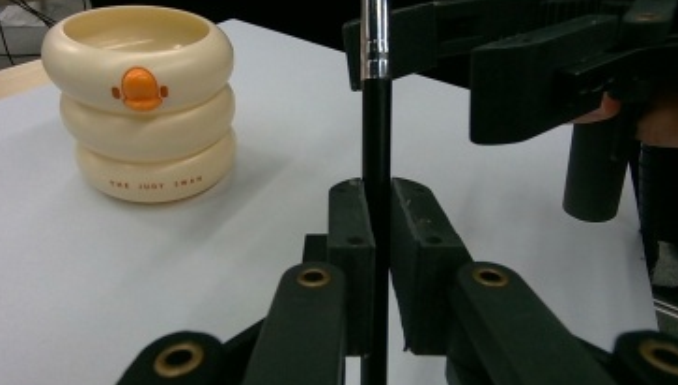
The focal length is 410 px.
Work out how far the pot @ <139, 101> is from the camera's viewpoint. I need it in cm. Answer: 20.7 centimeters
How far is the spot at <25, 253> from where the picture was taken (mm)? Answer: 223 millimeters
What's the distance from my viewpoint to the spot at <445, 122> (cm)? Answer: 40.6 centimeters
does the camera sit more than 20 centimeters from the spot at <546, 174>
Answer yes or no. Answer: yes
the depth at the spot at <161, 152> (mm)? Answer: 234 millimeters
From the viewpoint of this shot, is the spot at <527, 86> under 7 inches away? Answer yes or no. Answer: yes
